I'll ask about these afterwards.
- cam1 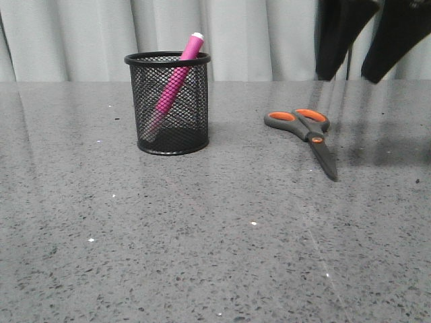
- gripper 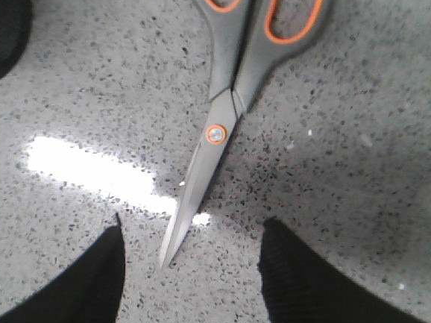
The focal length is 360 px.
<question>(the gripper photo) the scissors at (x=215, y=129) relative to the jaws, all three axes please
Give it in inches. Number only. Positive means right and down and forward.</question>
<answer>0.4, -0.5, 3.4</answer>
